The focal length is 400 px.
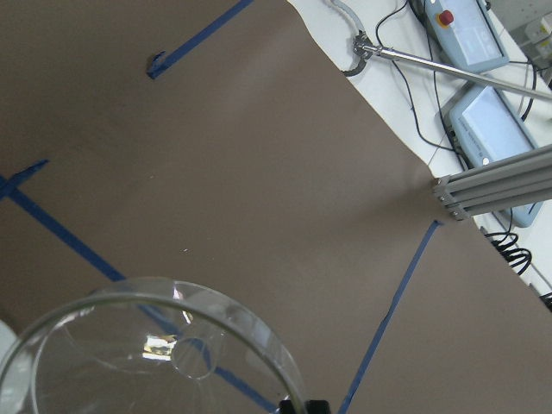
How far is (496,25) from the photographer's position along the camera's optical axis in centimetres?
93.1

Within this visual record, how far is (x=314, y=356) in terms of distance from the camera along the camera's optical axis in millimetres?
440

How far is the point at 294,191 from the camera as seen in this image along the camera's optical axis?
1.549ft

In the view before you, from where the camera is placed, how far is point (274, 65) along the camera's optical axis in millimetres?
495

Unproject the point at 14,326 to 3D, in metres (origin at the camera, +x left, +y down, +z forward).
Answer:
(0.209, 0.094, 0.318)

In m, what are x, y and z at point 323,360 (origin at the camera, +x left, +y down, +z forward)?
(-0.053, 0.169, 0.445)

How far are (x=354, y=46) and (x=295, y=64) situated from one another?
259mm

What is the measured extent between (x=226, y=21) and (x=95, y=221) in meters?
0.28

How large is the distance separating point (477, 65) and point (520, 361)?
1.940ft

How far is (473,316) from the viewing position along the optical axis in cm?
57.5

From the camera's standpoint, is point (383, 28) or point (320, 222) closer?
point (320, 222)

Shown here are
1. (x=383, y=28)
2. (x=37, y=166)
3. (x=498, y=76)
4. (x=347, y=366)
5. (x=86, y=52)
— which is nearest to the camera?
(x=37, y=166)

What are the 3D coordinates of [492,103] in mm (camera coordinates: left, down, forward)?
(-458, -224, 848)

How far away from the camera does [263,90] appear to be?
480mm

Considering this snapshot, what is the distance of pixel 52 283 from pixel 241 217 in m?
0.19

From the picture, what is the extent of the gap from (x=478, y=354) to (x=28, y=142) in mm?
607

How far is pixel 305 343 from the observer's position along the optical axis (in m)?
0.44

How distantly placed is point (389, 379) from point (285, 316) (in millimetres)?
161

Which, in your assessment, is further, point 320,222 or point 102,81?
point 320,222

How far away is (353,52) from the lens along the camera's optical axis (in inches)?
28.16

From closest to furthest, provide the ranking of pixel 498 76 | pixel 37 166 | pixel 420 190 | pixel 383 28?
pixel 37 166 < pixel 420 190 < pixel 383 28 < pixel 498 76

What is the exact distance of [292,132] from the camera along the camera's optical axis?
0.49 m
